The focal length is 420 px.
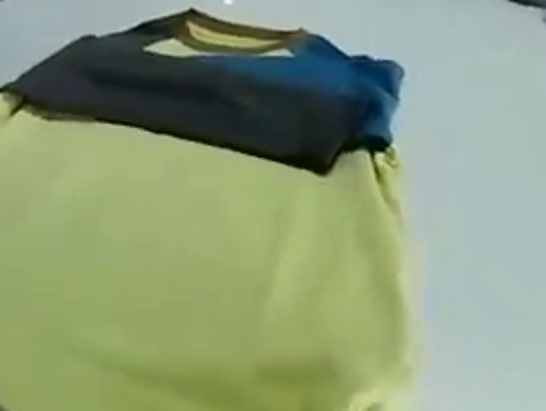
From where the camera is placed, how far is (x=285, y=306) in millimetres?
181

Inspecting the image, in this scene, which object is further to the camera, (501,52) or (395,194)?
(501,52)

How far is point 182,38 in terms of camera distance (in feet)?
1.319

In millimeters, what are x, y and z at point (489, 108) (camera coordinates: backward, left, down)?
(-355, -202, -96)

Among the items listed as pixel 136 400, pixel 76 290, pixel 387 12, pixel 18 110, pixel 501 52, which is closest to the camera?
pixel 136 400

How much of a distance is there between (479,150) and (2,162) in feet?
1.148

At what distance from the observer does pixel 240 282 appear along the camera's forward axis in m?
0.191

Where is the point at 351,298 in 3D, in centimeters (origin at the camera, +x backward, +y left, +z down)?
(-18.4, -3.5, 4.2)

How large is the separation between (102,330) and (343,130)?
19.4 cm

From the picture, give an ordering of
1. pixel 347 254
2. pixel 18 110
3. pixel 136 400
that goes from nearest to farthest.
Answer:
pixel 136 400 → pixel 347 254 → pixel 18 110

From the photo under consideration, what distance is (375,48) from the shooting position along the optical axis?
43.3cm

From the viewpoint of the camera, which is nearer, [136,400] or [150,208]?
[136,400]

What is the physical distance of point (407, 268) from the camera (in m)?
0.199

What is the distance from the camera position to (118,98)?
31.0 cm

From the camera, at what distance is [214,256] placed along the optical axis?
0.664ft

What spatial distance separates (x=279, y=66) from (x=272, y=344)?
263mm

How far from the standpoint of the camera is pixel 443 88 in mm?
372

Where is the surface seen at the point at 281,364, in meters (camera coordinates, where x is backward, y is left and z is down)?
(-0.154, -0.003, 0.061)

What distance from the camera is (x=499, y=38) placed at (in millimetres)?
558

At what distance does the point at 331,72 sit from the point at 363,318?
0.244m

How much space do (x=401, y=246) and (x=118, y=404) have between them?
5.99 inches

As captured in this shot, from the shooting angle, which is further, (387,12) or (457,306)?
(387,12)

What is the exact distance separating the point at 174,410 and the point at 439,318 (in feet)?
0.413
